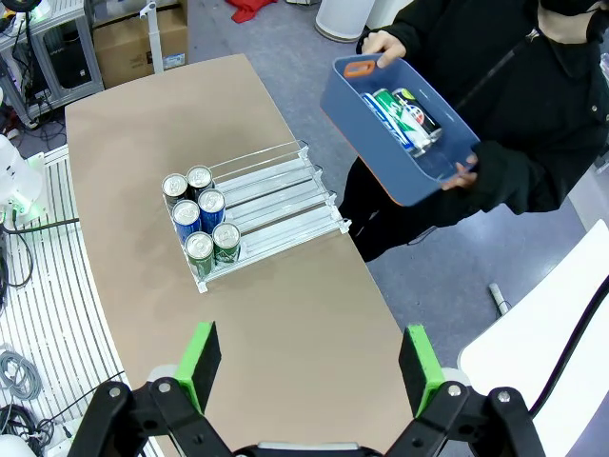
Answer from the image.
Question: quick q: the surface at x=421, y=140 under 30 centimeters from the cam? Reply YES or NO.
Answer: NO

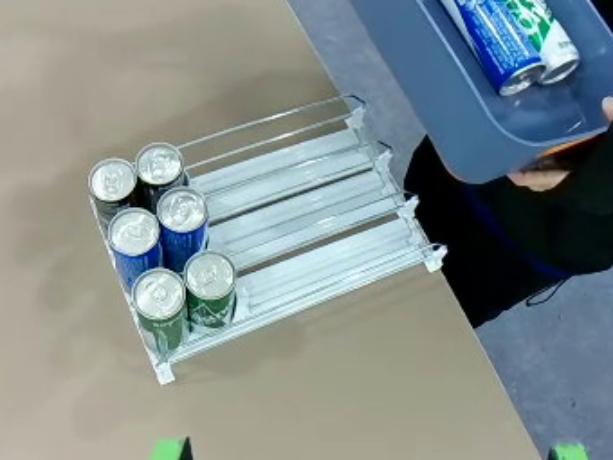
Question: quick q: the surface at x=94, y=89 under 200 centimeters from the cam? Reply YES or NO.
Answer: YES

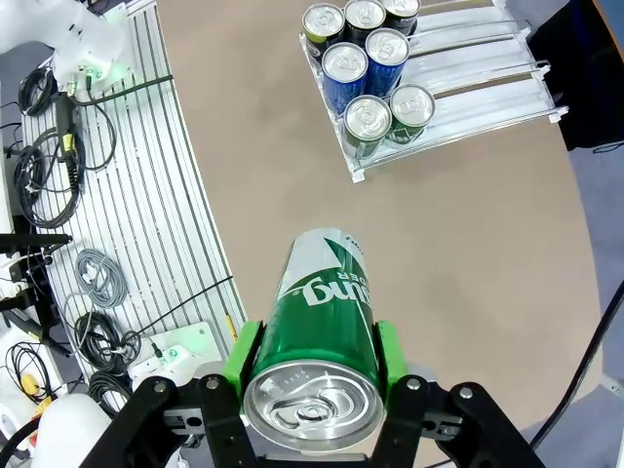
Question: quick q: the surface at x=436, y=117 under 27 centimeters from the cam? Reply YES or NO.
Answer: NO

